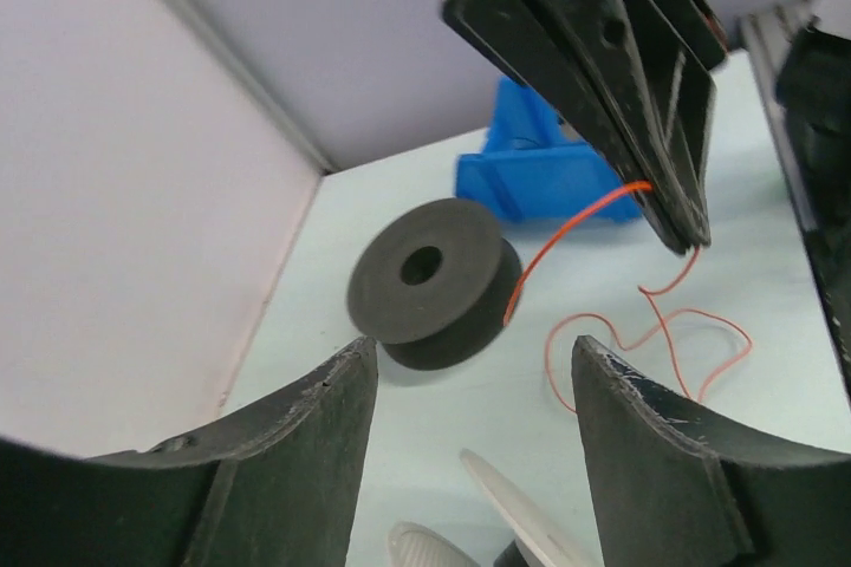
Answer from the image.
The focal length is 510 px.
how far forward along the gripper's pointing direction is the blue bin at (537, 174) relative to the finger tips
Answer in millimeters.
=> 368 mm in the pointing direction.
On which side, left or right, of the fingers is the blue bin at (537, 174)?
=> right
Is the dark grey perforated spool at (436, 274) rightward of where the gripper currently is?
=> no
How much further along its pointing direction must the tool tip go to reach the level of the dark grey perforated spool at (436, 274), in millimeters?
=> Roughly 284 mm ahead of the tips.
